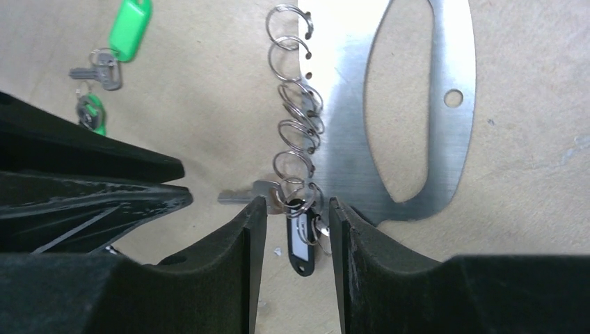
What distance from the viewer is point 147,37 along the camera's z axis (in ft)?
0.645

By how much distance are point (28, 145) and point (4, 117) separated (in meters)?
0.012

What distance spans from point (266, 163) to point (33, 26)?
222mm

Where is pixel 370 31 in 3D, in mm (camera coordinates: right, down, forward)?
(34, -69, 148)

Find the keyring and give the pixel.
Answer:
(417, 104)

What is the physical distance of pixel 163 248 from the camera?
0.234 metres

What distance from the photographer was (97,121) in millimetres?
224

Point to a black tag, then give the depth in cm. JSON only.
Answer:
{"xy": [300, 245], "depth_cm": 18.4}

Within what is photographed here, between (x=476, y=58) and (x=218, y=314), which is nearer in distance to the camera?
(x=218, y=314)

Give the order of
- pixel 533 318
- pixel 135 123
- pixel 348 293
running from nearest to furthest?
pixel 533 318 → pixel 348 293 → pixel 135 123

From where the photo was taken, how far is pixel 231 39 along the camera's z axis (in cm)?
17.6

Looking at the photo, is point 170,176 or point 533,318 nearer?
point 533,318

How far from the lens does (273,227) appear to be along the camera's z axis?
0.633ft

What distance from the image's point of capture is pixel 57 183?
109 millimetres

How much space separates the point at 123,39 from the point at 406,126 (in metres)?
0.190

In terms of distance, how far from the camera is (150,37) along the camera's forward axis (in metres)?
0.196

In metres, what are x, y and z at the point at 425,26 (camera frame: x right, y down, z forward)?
(0.058, -0.068, 0.139)

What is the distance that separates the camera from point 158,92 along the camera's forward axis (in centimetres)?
20.3

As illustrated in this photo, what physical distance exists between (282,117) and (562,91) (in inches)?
5.13
